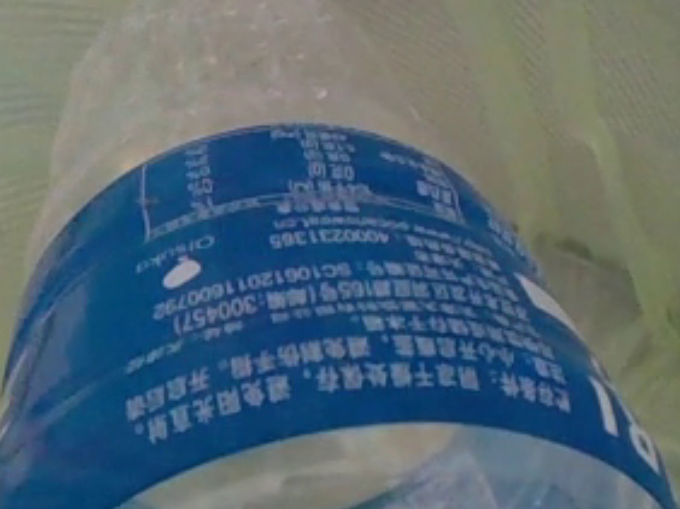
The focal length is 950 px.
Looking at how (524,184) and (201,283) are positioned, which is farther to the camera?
(524,184)

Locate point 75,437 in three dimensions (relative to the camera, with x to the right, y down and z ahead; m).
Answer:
(-0.020, 0.014, 0.069)

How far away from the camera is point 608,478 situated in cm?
7.2

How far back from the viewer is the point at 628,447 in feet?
0.248

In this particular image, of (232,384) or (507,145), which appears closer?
(232,384)

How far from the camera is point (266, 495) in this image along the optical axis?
2.55 inches

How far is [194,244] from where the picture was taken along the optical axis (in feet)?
0.263

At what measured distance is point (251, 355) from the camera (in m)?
0.069

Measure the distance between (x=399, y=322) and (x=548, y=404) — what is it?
0.042 ft

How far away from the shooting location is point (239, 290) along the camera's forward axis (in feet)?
0.245

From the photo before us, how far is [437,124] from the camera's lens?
1.034ft

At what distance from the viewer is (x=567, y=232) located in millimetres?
391

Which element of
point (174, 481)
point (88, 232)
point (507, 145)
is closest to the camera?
point (174, 481)

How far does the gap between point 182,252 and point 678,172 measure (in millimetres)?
245

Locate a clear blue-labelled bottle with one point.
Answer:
(319, 387)

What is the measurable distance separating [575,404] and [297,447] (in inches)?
0.91

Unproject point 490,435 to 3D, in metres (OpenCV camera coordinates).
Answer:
(0.011, 0.013, 0.068)

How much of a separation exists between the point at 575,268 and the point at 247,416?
0.365 metres
